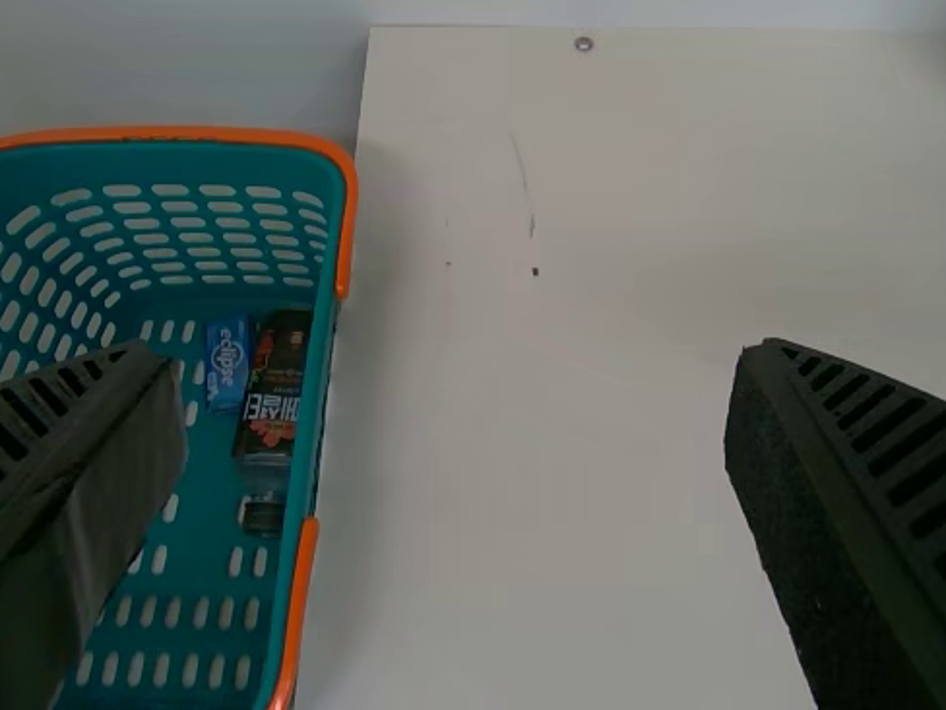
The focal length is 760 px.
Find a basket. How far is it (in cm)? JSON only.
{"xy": [66, 243], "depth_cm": 54.9}
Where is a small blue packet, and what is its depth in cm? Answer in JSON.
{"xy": [229, 344], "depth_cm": 59.5}
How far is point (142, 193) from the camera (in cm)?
53.5
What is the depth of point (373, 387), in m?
0.466
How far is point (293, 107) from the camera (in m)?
0.679
